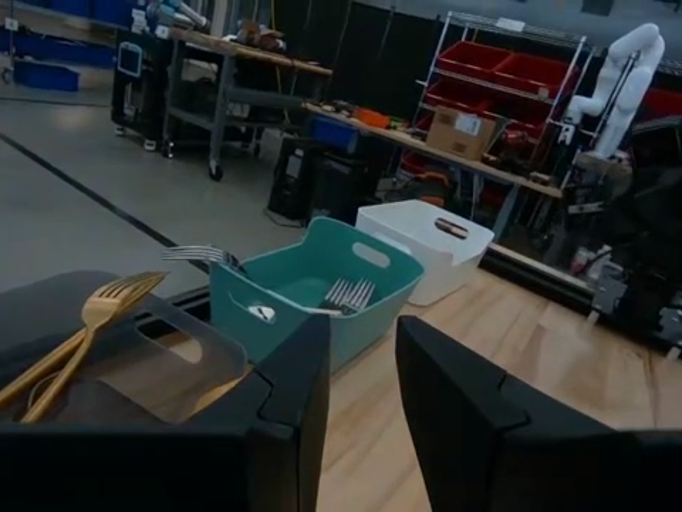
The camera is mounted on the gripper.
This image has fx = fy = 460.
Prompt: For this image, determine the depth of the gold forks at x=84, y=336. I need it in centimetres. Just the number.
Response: 25.3

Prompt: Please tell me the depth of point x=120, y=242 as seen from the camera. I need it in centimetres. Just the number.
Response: 231.1

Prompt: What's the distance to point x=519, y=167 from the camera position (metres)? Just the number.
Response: 2.751

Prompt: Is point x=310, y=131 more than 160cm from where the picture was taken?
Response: yes

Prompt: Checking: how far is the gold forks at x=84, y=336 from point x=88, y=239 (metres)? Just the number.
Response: 2.296

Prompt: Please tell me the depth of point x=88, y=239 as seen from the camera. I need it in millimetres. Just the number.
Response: 2254

